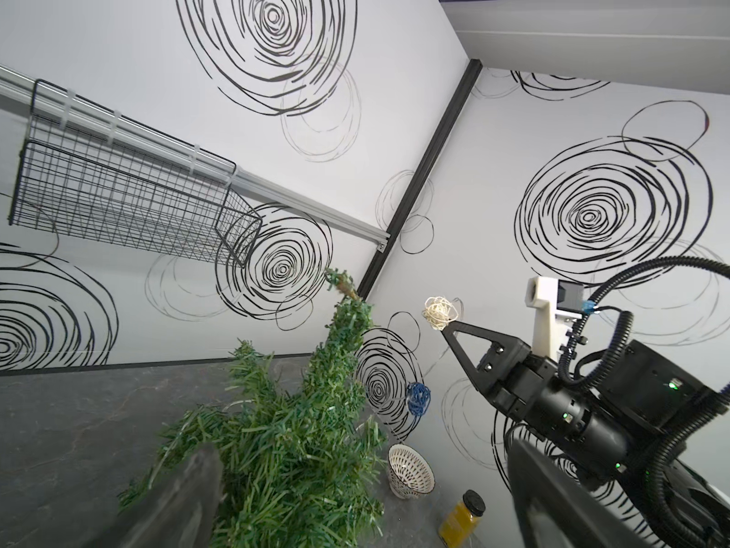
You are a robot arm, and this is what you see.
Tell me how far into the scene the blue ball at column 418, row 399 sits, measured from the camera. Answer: Roughly 845 mm.
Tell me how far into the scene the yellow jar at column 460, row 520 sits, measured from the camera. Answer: Roughly 593 mm.
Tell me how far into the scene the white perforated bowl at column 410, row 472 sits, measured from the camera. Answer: Roughly 687 mm.
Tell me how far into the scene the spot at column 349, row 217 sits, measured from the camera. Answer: Roughly 850 mm.
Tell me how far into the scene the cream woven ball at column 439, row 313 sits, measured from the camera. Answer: Roughly 333 mm.
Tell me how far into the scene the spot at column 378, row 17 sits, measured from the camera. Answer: Roughly 647 mm.
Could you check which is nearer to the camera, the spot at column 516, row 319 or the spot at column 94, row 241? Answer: Closer: the spot at column 94, row 241
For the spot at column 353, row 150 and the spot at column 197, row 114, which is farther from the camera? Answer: My answer is the spot at column 353, row 150.
